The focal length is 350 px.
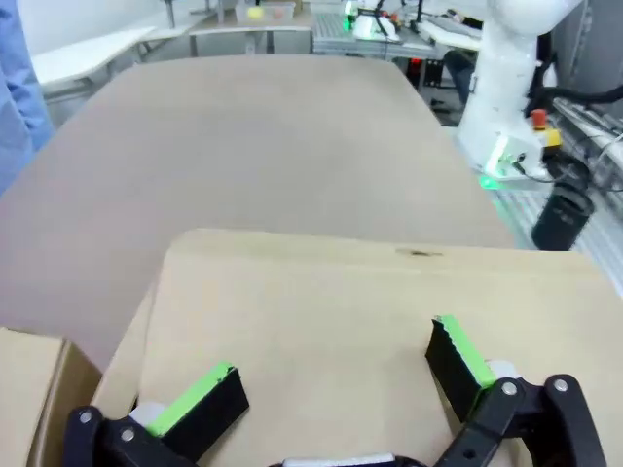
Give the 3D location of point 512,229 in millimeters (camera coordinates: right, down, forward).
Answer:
(342, -16, 535)

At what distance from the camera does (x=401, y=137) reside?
42.9 cm

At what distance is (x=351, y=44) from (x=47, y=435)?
1605 mm

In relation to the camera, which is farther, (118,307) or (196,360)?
(118,307)

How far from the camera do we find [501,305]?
0.607 ft

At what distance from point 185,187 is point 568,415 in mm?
345

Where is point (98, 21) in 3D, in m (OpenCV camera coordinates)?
(-1.523, -1.553, 1.854)

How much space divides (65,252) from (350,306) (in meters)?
0.256

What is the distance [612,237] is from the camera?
1.701ft

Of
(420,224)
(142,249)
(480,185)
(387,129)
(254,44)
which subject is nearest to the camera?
(142,249)

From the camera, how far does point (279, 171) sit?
0.359 metres

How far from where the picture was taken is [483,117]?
56.4 cm

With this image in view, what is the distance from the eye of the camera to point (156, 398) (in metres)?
0.131

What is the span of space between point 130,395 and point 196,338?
0.044 metres

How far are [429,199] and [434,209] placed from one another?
1.4 cm

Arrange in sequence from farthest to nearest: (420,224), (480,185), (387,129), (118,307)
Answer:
1. (387,129)
2. (480,185)
3. (420,224)
4. (118,307)

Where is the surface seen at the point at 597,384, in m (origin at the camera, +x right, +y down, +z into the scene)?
(0.154, 0.079, 0.133)

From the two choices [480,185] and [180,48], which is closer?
[480,185]

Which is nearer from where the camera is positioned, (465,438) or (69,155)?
(465,438)

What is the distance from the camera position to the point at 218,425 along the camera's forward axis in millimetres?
110

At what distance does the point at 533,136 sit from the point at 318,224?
0.550 meters

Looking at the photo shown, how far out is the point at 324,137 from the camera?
416 millimetres

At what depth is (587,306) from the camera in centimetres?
18.2
